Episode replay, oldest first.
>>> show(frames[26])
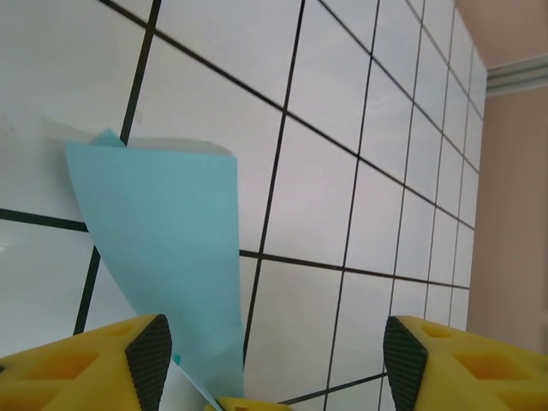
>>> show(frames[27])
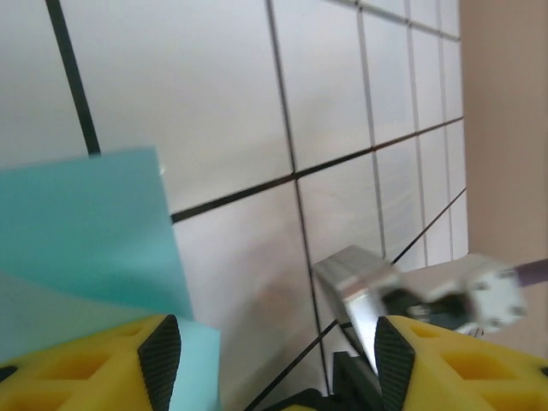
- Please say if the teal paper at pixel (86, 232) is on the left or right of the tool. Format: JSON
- {"value": "left"}
